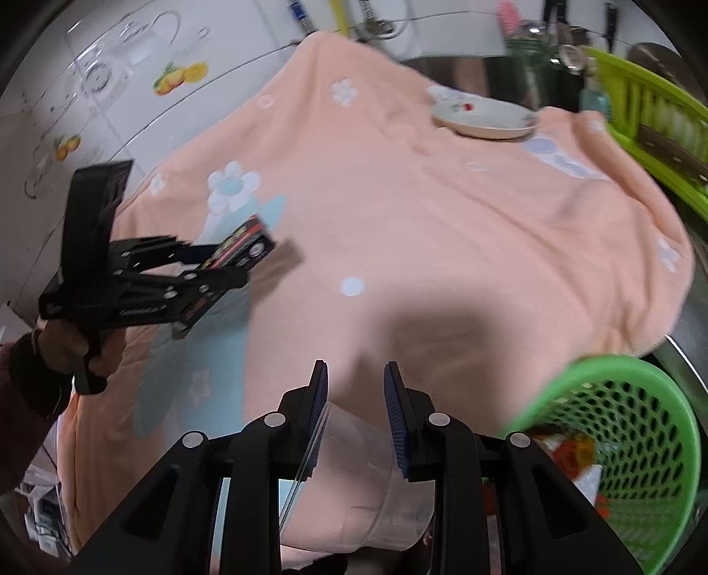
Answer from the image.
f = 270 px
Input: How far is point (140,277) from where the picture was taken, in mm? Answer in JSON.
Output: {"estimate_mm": 138}
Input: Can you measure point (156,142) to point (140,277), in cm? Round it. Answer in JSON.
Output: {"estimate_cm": 38}
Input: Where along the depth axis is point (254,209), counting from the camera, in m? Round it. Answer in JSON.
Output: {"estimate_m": 0.38}
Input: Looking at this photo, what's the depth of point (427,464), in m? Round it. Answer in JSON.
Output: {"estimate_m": 0.06}
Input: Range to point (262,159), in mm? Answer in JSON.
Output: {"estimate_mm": 405}
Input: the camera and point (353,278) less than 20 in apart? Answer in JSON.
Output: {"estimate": true}
